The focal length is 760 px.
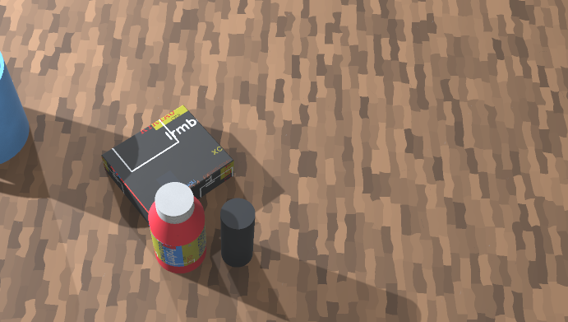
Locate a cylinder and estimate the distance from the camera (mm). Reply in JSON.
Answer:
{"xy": [237, 231], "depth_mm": 602}

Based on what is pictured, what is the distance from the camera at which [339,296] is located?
65.4 cm

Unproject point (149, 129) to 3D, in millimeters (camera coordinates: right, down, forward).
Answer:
(-124, -29, 697)

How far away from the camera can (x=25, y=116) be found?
70.9 cm

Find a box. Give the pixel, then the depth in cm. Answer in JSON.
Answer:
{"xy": [168, 160], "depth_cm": 68.1}

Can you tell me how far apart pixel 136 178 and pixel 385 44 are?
0.304m

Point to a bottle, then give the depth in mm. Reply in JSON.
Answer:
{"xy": [177, 228], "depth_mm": 595}

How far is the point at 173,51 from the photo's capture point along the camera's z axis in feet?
2.564

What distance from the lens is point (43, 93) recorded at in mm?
745

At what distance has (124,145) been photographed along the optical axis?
2.253 feet

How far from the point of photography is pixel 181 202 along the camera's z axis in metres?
0.587

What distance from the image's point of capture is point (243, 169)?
714 mm

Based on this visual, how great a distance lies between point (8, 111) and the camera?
0.664m

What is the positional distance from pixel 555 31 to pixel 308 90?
11.00 inches

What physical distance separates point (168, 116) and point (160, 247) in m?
0.141

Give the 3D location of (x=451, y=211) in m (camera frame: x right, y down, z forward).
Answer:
(0.153, 0.046, 0.704)
